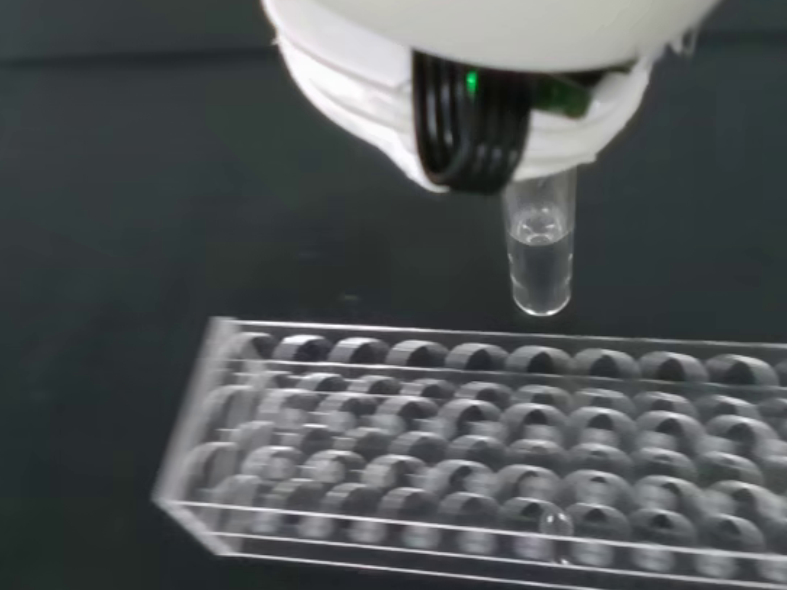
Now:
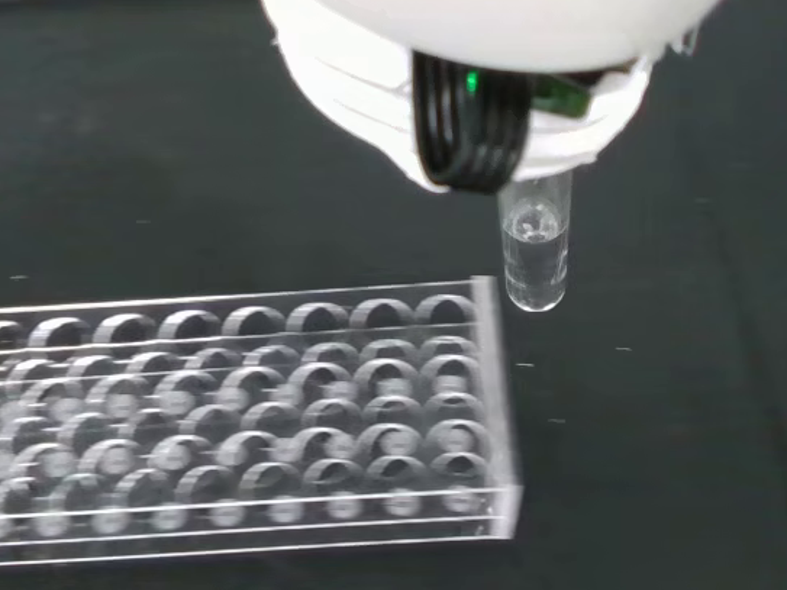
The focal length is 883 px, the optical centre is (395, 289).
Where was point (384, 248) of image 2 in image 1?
[692, 302]
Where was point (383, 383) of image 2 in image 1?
[693, 438]
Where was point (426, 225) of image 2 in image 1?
[737, 283]
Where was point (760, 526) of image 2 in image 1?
out of view
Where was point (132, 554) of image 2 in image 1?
[442, 572]
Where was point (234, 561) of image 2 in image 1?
out of view
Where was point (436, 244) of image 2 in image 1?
[748, 303]
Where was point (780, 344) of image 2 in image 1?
out of view
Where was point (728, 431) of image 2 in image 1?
out of view
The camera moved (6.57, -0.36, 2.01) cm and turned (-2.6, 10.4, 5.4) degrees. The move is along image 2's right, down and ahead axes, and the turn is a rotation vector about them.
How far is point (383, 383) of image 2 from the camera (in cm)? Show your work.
Same point in image 1: (693, 438)
Lens distortion: small
Corrected for the turn = (693, 438) rotated by (2.6, -10.4, -5.4) degrees = (532, 372)
Parallax in x = 532 - 383 = 149 px
Pixels from centre = 532 - 395 = 137 px
Depth = (focal length * move right - pixels from centre * move ahead) / parallax = (883 * 6.57 - 137 * 2.01) / 149 = (5801.31 - 275.37) / 149 = 5525.94 / 149 = 37.1 cm
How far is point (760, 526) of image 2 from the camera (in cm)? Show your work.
Same point in image 1: out of view, so can't triangulate
Depth by eye ~ 34.9 cm
